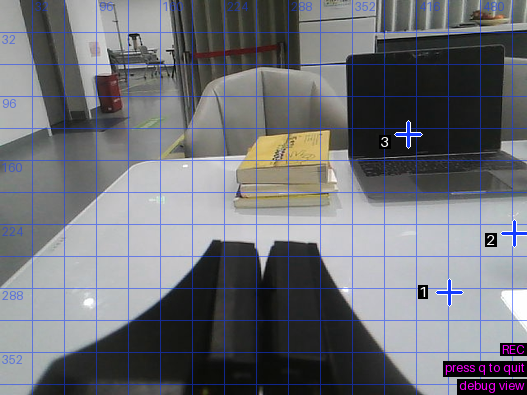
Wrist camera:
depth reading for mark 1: 16 inches
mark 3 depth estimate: 32 inches
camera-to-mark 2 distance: 20 inches
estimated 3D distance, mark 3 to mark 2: 13 inches
